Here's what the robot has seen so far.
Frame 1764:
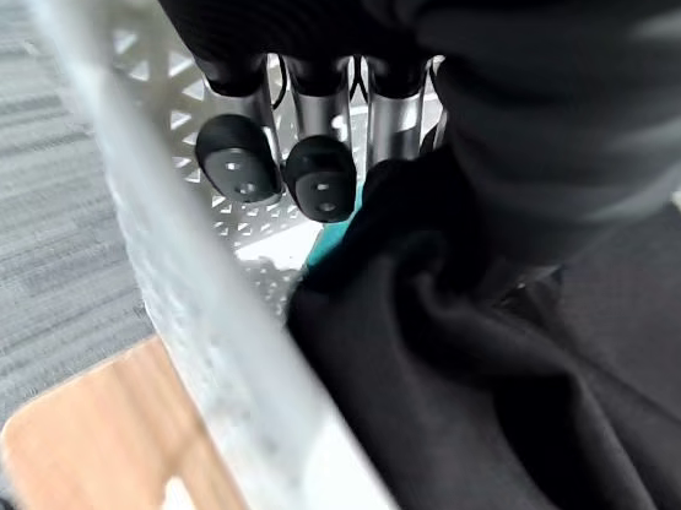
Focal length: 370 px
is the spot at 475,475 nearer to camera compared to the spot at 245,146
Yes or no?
yes
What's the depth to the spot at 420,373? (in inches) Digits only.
3.0
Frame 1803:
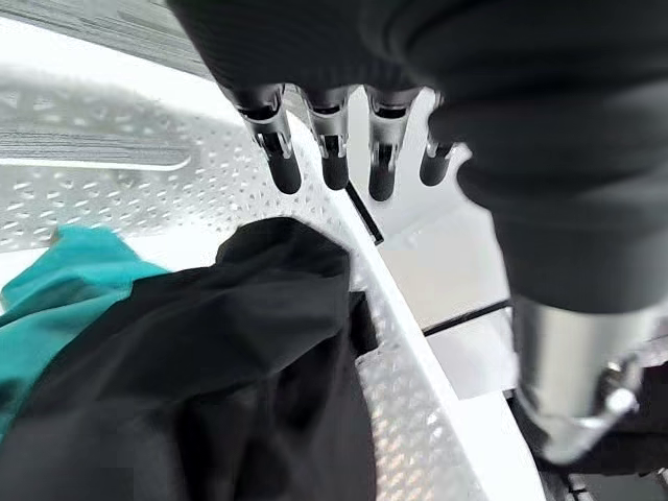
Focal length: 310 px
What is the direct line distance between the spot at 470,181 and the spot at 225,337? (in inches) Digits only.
4.8
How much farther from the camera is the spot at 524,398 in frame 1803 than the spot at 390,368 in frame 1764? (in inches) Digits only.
1.2
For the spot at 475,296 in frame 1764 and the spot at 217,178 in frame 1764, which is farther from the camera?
spot at 217,178 in frame 1764
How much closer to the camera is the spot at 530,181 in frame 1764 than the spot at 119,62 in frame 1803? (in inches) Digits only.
4.0
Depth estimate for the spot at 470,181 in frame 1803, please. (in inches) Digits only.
2.6
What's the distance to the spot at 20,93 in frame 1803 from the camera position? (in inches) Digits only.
5.8
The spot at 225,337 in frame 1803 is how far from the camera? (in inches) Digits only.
5.7
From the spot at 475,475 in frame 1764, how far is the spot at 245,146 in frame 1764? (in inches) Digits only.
3.8
